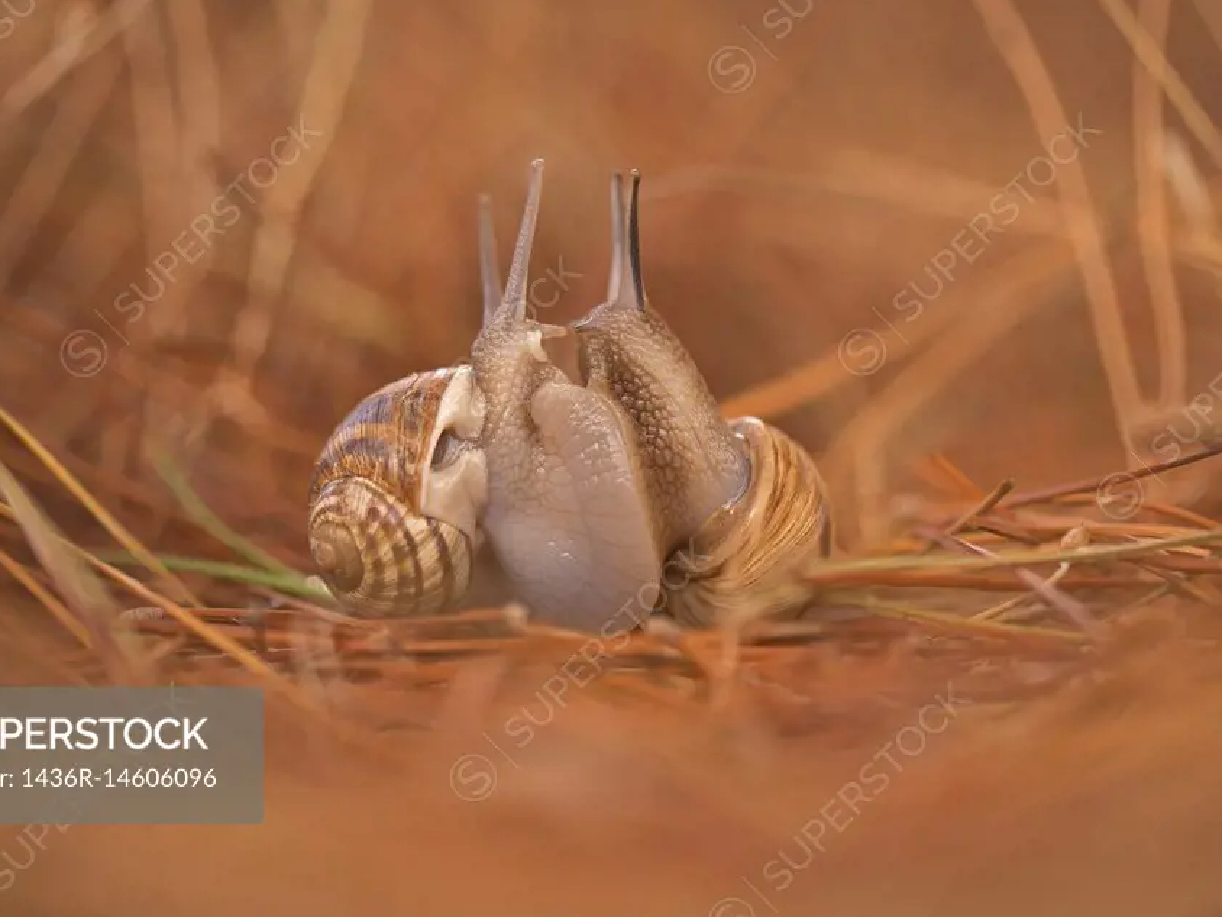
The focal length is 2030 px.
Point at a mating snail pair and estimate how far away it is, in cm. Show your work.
Position in the image: (566, 472)
Opposite edges: (322, 459), (824, 490)
Apparent span = √((824 − 322)² + (490 − 459)²) = 503 px
Real span ≈ 6.0 cm
Distance = focal length × real span / apparent span = 2030 × 6.0 / 503 = 24.2 cm
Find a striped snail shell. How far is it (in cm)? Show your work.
Position in the image: (403, 496)
Opposite edges: (374, 614), (439, 368)
Apparent span = √((439 − 374)² + (614 − 368)²) = 254 px
Real span ≈ 3.0 cm
Distance = focal length × real span / apparent span = 2030 × 3.0 / 254 = 24.0 cm
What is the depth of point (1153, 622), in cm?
22.7
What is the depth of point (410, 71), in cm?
26.6
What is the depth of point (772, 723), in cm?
21.8
